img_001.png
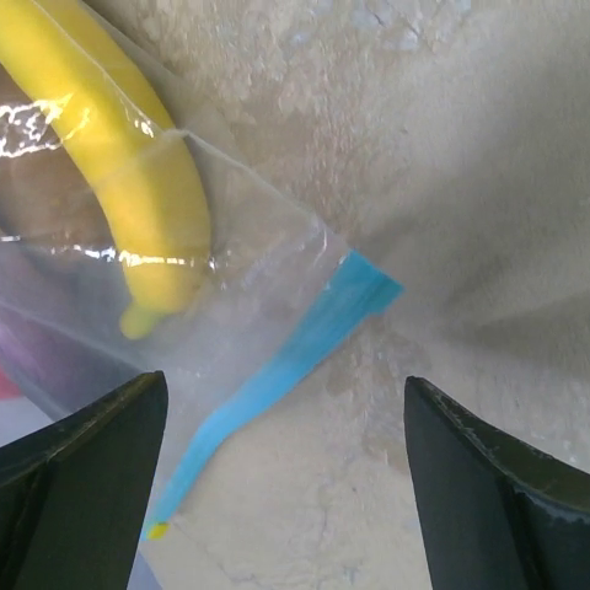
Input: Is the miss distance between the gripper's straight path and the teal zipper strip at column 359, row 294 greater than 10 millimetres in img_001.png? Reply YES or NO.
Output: YES.
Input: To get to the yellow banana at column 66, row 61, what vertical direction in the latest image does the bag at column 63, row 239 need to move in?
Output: Up.
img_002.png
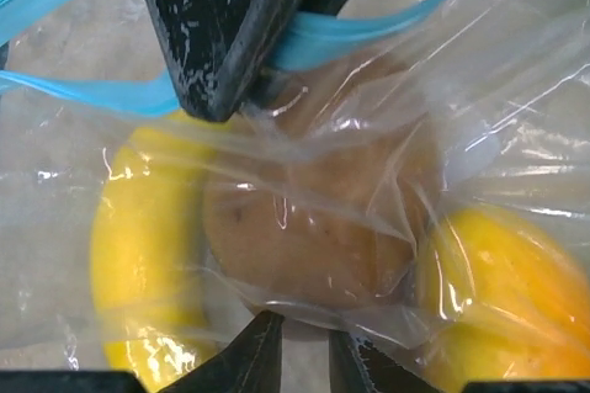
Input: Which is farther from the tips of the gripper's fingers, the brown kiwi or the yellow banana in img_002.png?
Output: The yellow banana.
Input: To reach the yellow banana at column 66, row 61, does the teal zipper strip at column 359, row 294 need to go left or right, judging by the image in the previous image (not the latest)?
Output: Left.
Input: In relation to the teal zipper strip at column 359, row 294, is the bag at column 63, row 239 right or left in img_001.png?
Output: Left.
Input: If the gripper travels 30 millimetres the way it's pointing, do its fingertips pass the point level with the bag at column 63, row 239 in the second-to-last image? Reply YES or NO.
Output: NO.
